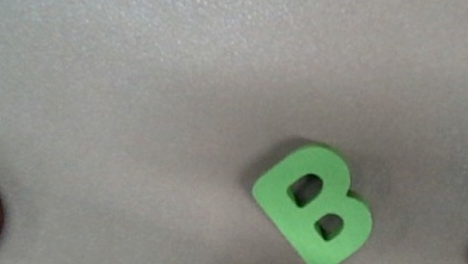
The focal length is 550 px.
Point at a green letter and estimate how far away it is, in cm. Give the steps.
Position in the image: (322, 250)
Opposite edges: (283, 159), (355, 252)
Span in the image = sqrt((355 - 283)^2 + (252 - 159)^2) = 118 px
True span ≈ 3.1 cm
Distance = focal length * true span / span in the image = 550 * 3.1 / 118 = 14.4 cm
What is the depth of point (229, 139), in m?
0.150
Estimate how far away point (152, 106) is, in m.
0.149
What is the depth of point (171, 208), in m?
0.153
